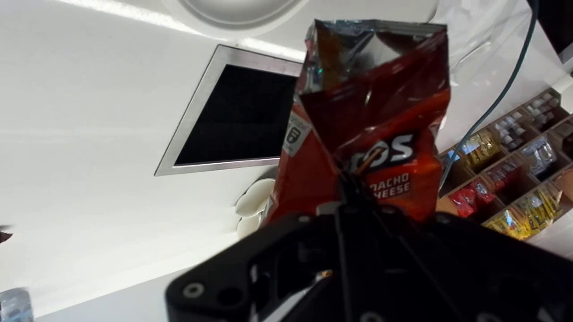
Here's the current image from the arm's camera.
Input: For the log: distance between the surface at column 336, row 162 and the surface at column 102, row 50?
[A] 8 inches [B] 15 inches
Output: [A] 8 inches
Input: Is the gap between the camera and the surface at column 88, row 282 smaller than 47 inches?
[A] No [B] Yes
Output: [B] Yes
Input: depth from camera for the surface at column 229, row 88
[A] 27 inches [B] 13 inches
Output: [B] 13 inches
